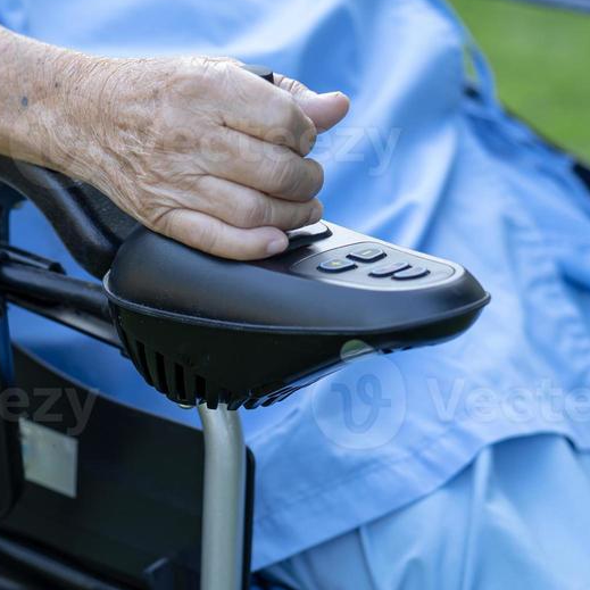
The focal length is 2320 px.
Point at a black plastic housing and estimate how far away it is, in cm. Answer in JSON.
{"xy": [276, 312], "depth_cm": 111.2}
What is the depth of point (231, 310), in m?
1.121
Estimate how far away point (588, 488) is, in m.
1.296
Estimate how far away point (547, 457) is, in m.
1.297
